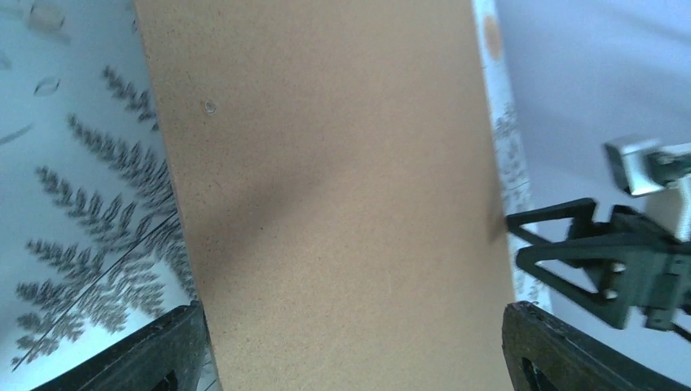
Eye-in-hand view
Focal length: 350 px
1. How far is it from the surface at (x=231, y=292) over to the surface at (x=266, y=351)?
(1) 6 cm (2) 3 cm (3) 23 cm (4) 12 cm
2
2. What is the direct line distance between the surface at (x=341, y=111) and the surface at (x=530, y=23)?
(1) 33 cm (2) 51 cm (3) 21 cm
1
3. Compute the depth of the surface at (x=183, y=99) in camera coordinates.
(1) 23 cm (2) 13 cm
2
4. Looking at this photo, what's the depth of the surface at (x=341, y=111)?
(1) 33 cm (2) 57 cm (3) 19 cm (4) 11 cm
3
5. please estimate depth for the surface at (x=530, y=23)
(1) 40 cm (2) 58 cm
1
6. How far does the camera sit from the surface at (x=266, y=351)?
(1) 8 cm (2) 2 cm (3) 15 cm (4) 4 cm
3
